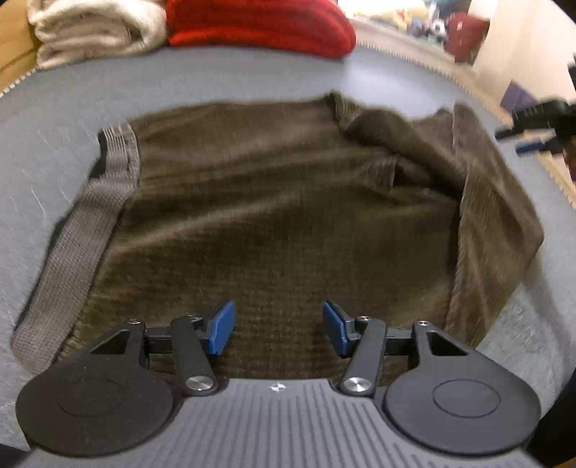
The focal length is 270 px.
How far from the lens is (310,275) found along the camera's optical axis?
7.87 inches

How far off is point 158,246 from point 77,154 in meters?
0.223

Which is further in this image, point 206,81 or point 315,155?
point 206,81

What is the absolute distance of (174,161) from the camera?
0.240m

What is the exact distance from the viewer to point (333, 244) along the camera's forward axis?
218mm

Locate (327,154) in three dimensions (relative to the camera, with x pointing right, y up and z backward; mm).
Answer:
(47, 89, -270)

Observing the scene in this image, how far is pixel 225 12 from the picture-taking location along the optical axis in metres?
0.564

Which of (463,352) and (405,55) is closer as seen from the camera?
(463,352)

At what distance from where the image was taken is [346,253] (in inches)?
8.46

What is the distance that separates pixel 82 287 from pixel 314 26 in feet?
2.782

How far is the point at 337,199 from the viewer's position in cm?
23.8

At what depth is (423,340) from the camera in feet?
0.264

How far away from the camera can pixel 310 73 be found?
55.5 centimetres

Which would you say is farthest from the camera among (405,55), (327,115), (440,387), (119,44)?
(405,55)

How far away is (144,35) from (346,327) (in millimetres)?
882

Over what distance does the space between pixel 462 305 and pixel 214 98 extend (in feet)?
1.456

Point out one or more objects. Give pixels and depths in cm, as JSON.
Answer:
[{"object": "grey ribbed waistband", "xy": [90, 212], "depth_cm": 18.1}, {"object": "grey-blue mattress", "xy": [223, 75], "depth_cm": 47.4}]

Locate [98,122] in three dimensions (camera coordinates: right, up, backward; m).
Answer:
(-0.282, 0.182, -0.317)
